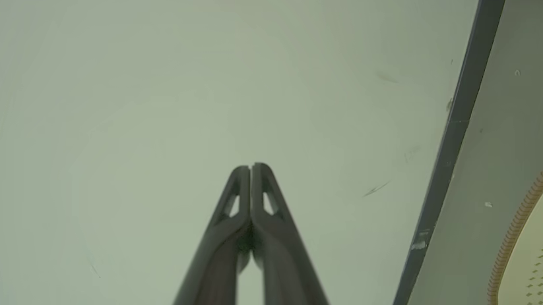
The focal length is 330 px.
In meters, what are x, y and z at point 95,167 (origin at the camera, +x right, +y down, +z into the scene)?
(-0.316, 0.027, 0.557)

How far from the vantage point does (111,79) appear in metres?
0.48

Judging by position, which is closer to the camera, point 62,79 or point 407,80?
point 62,79

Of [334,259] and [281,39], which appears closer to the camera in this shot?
[281,39]

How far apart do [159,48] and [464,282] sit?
76.6 cm

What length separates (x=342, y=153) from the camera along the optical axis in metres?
0.66

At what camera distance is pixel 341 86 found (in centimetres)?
57.7

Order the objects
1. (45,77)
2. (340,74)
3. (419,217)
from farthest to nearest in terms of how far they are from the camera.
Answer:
(419,217) → (340,74) → (45,77)

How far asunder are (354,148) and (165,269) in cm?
50.0

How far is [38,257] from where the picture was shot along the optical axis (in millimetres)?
632

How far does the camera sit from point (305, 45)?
524 mm

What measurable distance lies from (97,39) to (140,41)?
61 mm

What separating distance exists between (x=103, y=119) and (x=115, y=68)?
0.300 feet

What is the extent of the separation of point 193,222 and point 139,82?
0.32 m

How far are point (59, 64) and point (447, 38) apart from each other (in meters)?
0.61

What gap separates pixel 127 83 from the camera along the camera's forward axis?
49.3 centimetres

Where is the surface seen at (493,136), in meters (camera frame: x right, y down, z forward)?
(0.385, -0.028, 0.614)

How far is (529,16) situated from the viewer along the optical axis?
514mm

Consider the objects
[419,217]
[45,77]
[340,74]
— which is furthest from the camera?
[419,217]

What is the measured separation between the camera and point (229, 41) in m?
0.49

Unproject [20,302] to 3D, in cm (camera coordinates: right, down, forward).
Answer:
(-59.2, 35.6, 69.0)

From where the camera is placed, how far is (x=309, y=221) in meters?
0.74

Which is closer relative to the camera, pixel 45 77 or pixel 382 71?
pixel 45 77
